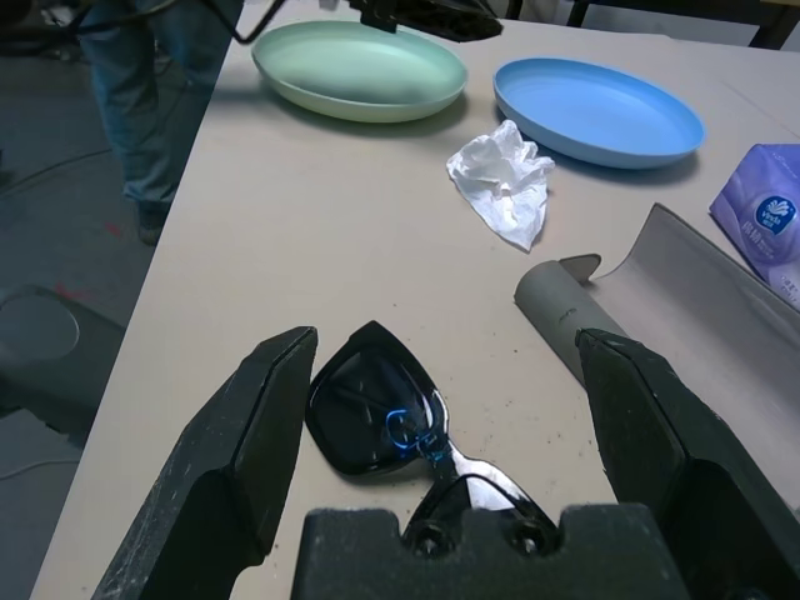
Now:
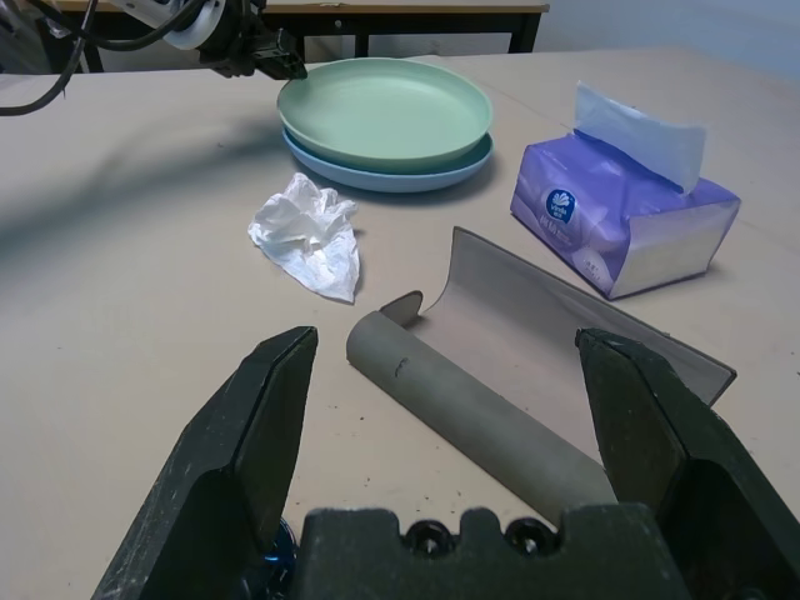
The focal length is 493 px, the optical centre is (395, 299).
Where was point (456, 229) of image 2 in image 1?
[657, 205]
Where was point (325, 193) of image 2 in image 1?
[528, 145]
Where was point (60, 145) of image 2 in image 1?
[301, 55]
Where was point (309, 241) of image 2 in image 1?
[500, 186]
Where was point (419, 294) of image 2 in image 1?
[597, 258]
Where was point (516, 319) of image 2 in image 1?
[691, 310]
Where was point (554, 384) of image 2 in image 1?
[712, 383]
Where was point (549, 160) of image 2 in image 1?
[777, 164]
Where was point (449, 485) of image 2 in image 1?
[583, 433]
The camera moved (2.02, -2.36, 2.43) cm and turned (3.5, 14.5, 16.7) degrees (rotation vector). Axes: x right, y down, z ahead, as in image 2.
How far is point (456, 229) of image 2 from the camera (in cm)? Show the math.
In image 1: (657, 205)
Lens distortion: small
Without the rotation = (657, 205) rotated by (-3.5, -14.5, -16.7) degrees = (484, 195)
Shift in y = 195 - 229 = -34 px
Pixels from centre = 195 - 299 = -104 px
Depth = (focal length × move down - pixels from centre × move ahead) / shift = (493 × (-2.36) - (-104) × 2.43) / (-34) = (-1163.48 - (-252.72)) / (-34) = -910.76 / (-34) = 26.8 cm
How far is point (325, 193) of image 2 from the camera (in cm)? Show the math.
In image 1: (528, 145)
Lens distortion: small
Without the rotation = (528, 145) rotated by (-3.5, -14.5, -16.7) degrees = (358, 168)
Shift in x = 358 - 325 = 33 px
Pixels from centre = 358 - 395 = -37 px
Depth = (focal length × move right - pixels from centre × move ahead) / shift = (493 × 2.02 - (-37) × 2.43) / 33 = (995.86 - (-89.91)) / 33 = 1085.77 / 33 = 32.9 cm
